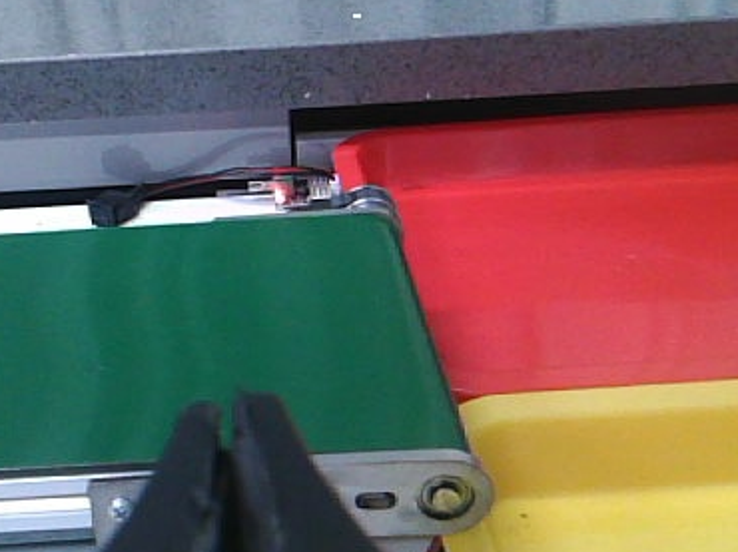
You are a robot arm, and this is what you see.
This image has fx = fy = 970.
Alignment to the yellow tray seen at (687, 533), two components please: lateral and vertical.
Answer: 5.9 in right, then 5.6 in down.
how far left-right is the red tray seen at (627, 262) relative to the hand
Answer: 7.8 in right.
Along the gripper's pointing direction, how far is the fingertip plane from the red tray seen at (627, 262)?
Answer: 13.5 in.
camera to the yellow tray seen at (687, 533) distance pls
Answer: 12.8 in.
